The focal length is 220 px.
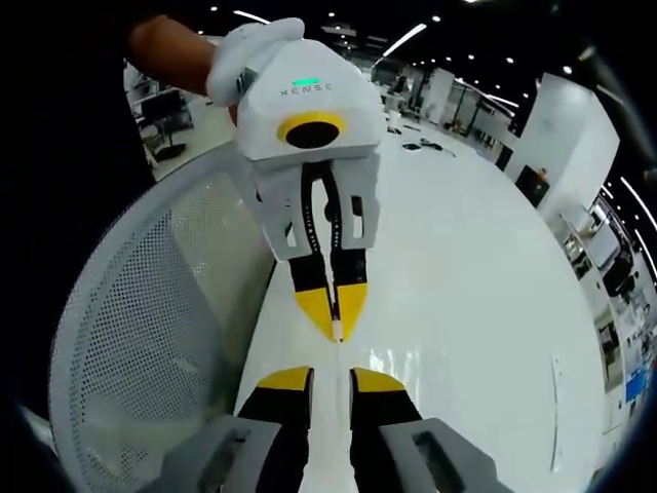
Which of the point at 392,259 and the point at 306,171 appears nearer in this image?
the point at 306,171

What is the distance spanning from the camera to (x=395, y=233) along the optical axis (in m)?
0.37

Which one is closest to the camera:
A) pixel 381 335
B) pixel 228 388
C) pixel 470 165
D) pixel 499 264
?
pixel 228 388

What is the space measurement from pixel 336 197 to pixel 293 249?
4.3 cm

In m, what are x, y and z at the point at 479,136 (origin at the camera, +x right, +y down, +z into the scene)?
(3.918, -3.339, 3.876)

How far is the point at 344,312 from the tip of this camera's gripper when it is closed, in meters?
0.03

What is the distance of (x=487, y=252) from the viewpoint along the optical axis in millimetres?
400

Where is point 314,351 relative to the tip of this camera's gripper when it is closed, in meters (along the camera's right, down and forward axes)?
(-0.028, 0.042, 0.099)

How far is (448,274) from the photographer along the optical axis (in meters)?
0.33

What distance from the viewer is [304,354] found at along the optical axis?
222mm

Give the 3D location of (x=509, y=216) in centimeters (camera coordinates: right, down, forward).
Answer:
(65.9, -17.6, 57.4)

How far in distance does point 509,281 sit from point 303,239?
1.540 ft

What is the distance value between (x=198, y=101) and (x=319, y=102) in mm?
4532

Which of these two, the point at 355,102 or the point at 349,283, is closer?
the point at 355,102

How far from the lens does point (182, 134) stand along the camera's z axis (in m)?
2.50

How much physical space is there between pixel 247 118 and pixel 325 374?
23.0cm

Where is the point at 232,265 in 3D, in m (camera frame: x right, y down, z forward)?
(-0.120, 0.002, 0.249)

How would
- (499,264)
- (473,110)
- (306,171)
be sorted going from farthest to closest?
1. (473,110)
2. (499,264)
3. (306,171)

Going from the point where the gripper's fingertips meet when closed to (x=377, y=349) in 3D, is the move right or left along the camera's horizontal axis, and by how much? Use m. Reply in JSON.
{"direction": "right", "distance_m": 0.045}

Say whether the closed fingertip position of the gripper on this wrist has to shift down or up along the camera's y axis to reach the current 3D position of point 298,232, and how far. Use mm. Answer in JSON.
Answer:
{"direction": "up", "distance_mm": 75}

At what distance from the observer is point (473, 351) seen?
0.809 feet

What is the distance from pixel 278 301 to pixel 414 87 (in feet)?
20.08

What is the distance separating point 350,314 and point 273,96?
0.446 feet

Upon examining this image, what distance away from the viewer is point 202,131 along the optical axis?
2503mm

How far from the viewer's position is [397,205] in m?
0.43

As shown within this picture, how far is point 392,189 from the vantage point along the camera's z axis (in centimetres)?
47.7

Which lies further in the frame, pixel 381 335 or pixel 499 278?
pixel 499 278
